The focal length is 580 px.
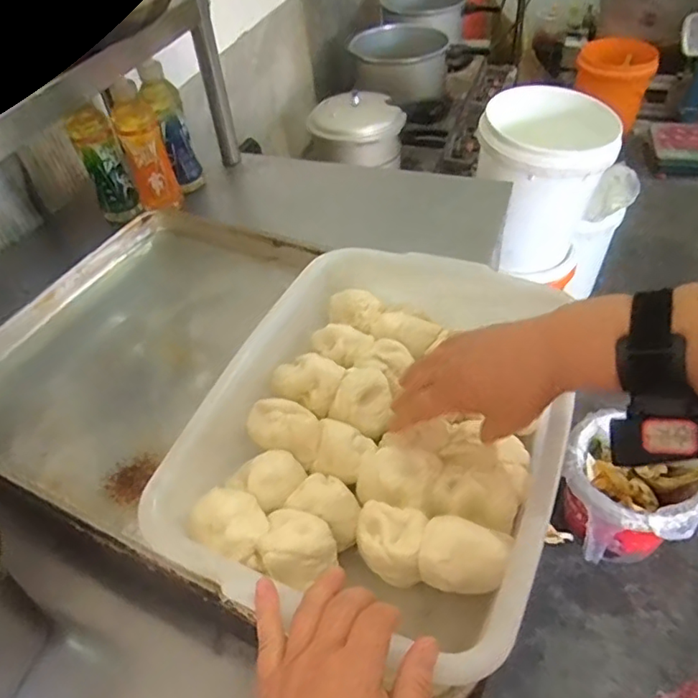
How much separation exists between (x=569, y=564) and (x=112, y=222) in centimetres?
120.5

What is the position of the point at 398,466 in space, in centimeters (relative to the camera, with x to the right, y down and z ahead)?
(3.9, 9.1, 44.8)

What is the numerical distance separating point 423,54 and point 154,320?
158.4 cm

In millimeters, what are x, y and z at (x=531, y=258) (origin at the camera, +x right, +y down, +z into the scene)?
(461, -227, 1450)

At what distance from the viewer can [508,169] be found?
127.5 cm

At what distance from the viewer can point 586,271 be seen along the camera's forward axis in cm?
171.7

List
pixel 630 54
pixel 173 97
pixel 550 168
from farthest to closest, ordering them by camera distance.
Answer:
1. pixel 630 54
2. pixel 550 168
3. pixel 173 97

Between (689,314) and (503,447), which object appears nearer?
(689,314)

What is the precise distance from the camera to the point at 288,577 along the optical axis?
0.42m

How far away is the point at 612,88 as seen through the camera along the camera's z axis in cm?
231.9

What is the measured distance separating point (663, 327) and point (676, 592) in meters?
1.24

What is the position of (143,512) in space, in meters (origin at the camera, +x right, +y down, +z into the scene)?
(-0.145, 0.115, 0.406)

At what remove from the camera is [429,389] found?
16.67 inches

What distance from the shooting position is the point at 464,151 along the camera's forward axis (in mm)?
2086

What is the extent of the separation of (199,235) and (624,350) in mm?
592

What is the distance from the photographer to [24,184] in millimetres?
1002

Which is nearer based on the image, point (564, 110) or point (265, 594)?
point (265, 594)

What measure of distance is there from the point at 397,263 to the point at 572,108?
0.94 m

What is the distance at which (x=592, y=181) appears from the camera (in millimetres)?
1281

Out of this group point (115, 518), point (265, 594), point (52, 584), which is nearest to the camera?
point (265, 594)

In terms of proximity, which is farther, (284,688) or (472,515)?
(472,515)

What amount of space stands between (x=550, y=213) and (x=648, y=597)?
2.896 ft

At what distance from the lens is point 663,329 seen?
32.9 centimetres
